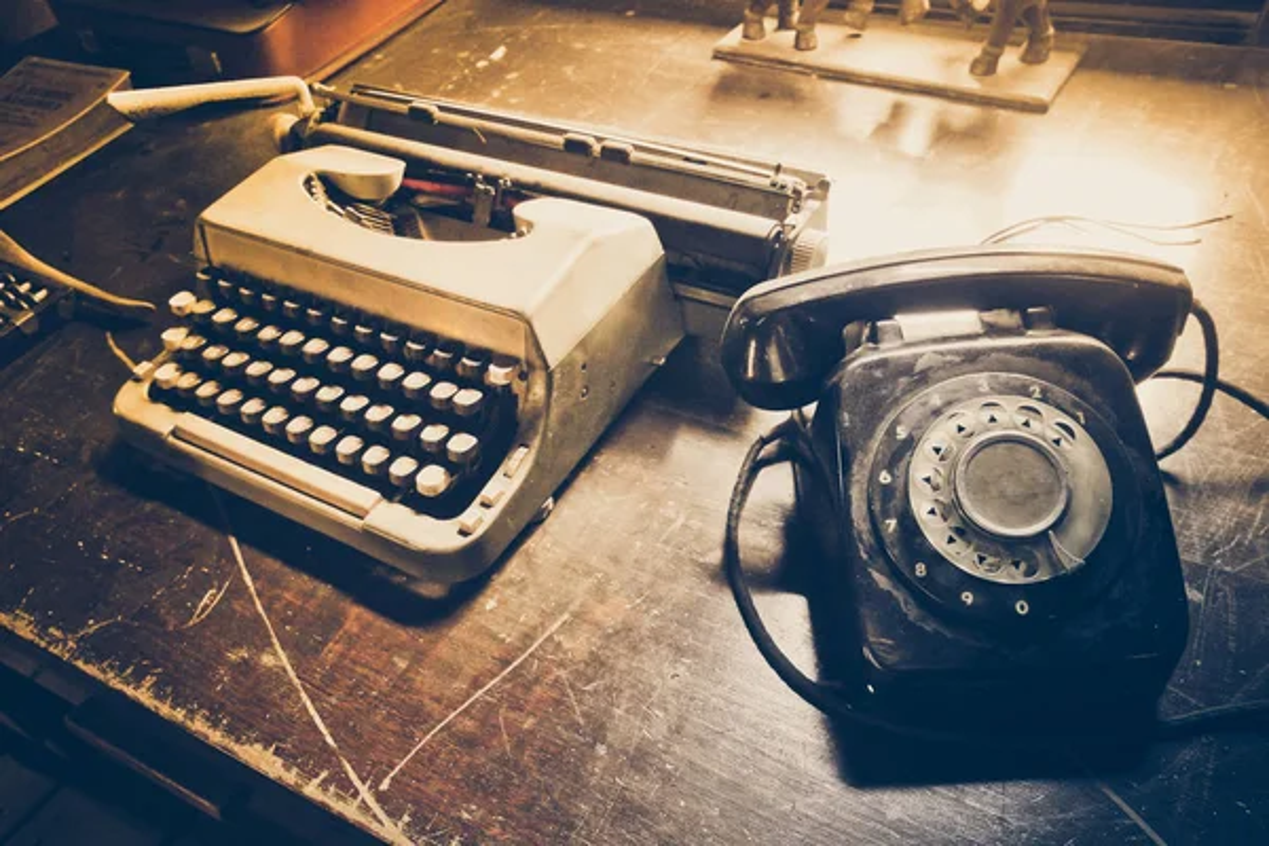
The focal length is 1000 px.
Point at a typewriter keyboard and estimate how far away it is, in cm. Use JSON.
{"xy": [341, 390], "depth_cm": 54.2}
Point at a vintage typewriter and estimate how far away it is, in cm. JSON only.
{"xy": [445, 316], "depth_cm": 52.9}
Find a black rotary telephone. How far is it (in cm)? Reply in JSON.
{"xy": [976, 483], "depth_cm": 45.4}
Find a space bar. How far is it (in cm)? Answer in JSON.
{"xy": [276, 466], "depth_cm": 52.8}
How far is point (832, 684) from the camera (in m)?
0.466
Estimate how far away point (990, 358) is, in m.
0.478
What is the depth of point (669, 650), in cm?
48.9
